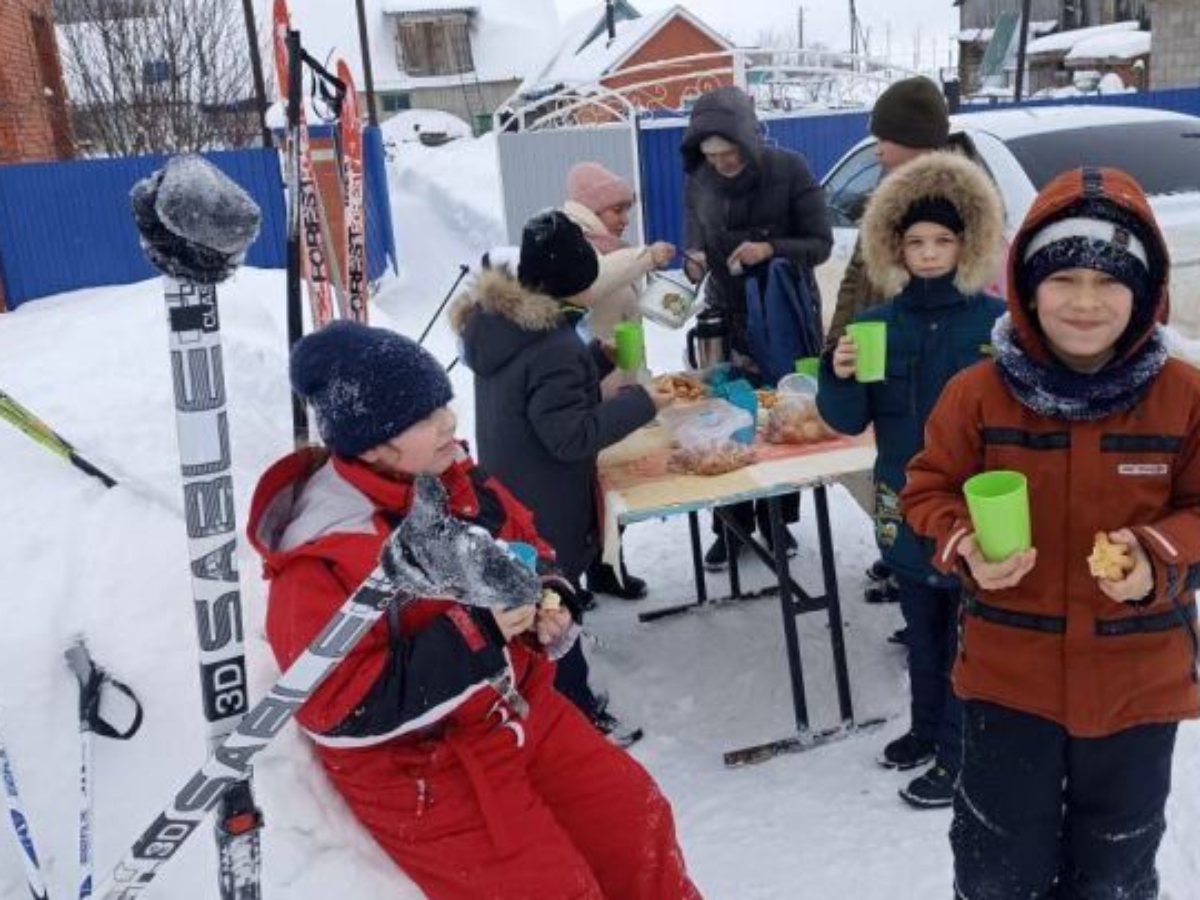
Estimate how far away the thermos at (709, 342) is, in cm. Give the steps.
Edges: (707, 308), (706, 370)
Physical size across the line of sight ≈ 27.1 cm
Apparent size = √((707 - 706)² + (370 - 308)²) = 62 px
Focal length ≈ 1030 px
Distance from the camera = focal length × physical size / apparent size = 1030 × 27.1 / 62 = 450.2 cm
